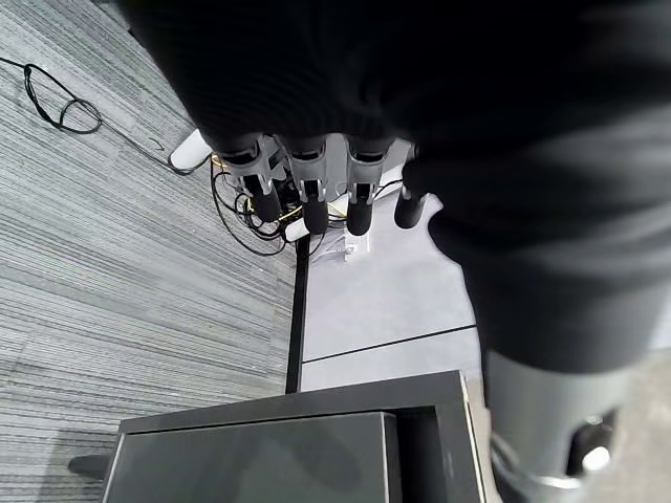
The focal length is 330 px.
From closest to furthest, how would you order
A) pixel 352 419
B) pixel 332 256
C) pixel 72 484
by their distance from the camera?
1. pixel 352 419
2. pixel 72 484
3. pixel 332 256

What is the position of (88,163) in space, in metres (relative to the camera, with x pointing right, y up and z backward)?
(-0.443, 0.192, -0.582)

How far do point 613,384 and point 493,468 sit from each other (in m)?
0.048

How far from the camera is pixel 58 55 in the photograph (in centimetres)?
58.5

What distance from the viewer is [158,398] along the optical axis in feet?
1.865

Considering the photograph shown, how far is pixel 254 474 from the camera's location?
0.754 ft

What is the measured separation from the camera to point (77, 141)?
0.576m

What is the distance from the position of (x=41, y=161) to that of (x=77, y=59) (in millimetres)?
237

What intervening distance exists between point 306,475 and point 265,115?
0.690ft

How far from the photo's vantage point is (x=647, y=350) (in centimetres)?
6.1

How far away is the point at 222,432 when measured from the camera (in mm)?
267

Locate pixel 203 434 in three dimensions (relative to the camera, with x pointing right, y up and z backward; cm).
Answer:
(-11.4, -13.7, -27.9)

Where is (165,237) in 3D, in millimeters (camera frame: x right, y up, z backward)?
(-349, 70, -660)

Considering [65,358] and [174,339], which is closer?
[65,358]

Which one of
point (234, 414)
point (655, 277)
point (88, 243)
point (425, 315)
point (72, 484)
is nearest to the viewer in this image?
point (655, 277)

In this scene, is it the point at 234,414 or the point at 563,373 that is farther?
the point at 234,414

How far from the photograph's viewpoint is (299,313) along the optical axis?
86.8 cm

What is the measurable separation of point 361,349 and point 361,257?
23.9cm

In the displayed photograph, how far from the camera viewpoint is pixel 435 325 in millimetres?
652

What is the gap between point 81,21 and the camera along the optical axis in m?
0.631

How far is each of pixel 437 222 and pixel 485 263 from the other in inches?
0.57

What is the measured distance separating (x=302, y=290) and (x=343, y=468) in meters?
0.714

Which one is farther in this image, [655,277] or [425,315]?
[425,315]
